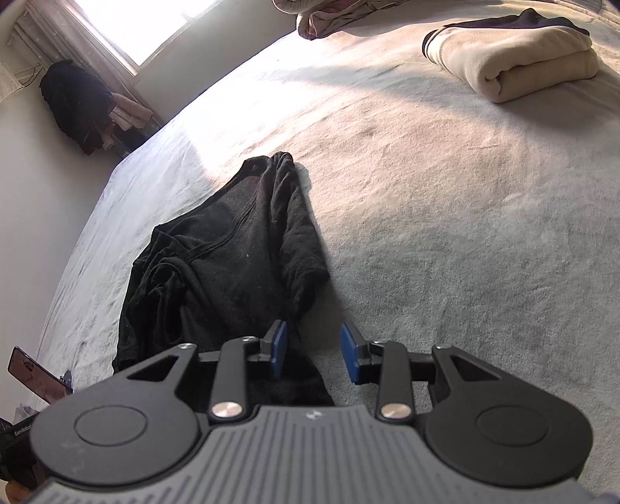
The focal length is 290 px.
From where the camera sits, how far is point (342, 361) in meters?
0.168

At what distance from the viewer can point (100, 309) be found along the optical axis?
45.9 centimetres

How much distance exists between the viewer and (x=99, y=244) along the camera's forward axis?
0.756 meters

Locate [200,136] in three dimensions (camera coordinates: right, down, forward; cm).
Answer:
(-29.6, -32.1, 68.0)

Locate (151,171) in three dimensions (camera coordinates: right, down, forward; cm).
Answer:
(-52.5, -28.3, 81.2)

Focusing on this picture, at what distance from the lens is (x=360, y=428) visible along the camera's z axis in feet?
0.174

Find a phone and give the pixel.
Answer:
(35, 374)

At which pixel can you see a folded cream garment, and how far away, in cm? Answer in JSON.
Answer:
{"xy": [515, 65], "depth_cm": 18.0}

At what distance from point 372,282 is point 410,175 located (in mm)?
103

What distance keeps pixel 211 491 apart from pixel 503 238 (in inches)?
7.59

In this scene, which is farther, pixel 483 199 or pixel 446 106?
pixel 446 106

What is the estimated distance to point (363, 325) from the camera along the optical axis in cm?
17.8

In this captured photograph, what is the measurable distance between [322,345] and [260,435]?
0.137 metres

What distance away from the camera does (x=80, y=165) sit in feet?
5.860

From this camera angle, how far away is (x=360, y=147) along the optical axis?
28.5 centimetres

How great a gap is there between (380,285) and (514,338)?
3.71 inches

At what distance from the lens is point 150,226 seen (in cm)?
51.1

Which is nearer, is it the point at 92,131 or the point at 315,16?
the point at 315,16

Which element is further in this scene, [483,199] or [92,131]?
[92,131]
